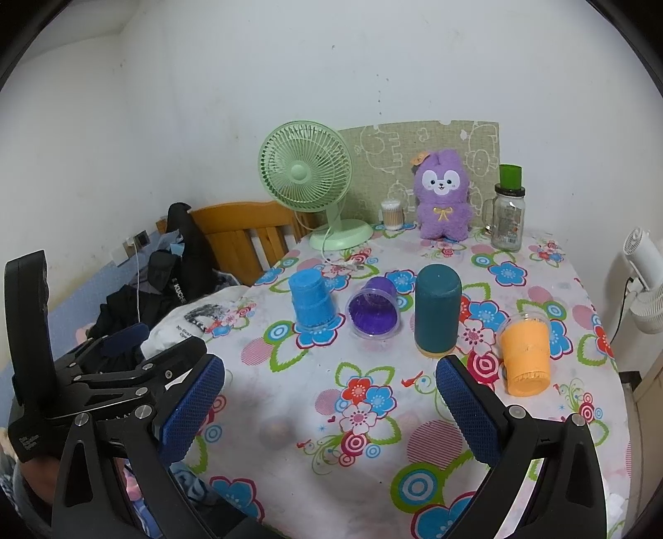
Pixel (355,319) appears at a camera distance of 0.38 metres.
Pixel (198,262) appears at a camera distance of 0.96 metres.
Pixel (360,231) appears at a camera distance of 0.65 metres.
Pixel (492,156) appears at a camera distance of 0.48 metres.
